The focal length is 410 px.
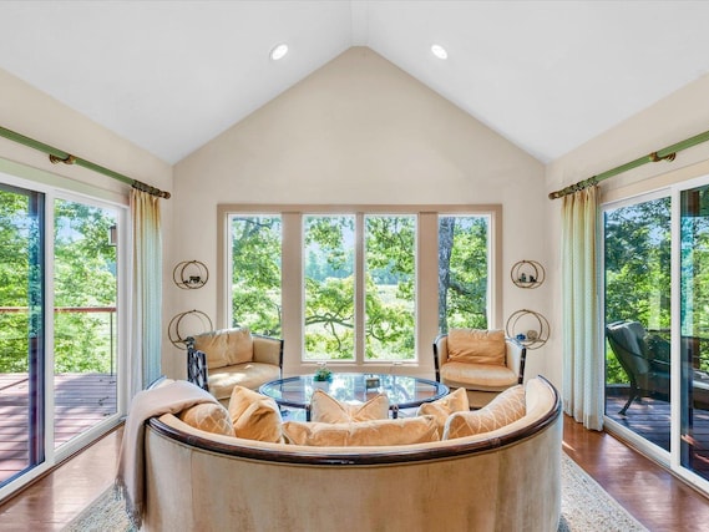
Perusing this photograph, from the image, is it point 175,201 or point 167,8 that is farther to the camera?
point 175,201

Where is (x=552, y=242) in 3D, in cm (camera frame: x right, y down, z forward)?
(227, -27, 474)

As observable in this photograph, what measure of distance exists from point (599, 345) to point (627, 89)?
219cm

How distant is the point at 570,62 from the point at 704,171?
1.23 meters

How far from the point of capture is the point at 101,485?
9.16 ft

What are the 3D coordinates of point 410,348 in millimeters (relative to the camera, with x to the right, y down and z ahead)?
(683, 1005, 5030)

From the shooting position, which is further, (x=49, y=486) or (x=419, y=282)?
(x=419, y=282)

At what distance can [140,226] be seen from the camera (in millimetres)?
3946

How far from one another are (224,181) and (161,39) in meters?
1.95

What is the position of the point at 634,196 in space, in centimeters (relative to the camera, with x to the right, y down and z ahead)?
(231, -58, 342)

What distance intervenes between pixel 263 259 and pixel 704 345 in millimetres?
4149

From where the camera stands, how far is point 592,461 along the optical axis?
3.19m

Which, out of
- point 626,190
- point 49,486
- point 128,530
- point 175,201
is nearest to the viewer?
point 128,530

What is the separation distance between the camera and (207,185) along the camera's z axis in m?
4.89

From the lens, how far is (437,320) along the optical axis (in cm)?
496

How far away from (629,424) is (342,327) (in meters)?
2.99

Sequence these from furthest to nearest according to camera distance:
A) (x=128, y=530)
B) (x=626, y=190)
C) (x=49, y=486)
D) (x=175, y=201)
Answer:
(x=175, y=201) → (x=626, y=190) → (x=49, y=486) → (x=128, y=530)

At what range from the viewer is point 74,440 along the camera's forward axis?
3.29m

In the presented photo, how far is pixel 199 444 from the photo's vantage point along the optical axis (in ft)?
4.95

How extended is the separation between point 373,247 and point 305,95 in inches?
77.8

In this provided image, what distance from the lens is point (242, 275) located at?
5009 millimetres

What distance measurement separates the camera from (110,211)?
3843 millimetres
